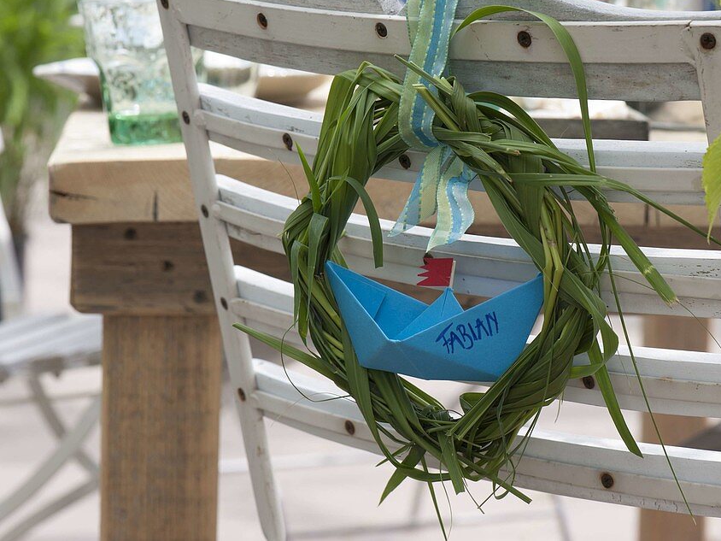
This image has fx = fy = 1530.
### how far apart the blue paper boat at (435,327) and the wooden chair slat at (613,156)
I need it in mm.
I'd say 158 millimetres.

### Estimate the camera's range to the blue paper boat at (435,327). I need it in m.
Roughly 0.981 metres from the viewpoint.

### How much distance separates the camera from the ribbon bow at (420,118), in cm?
96.8 centimetres or so.

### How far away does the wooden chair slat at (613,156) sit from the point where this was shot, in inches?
Close to 38.1 inches.

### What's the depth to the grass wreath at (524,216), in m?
0.956 metres.

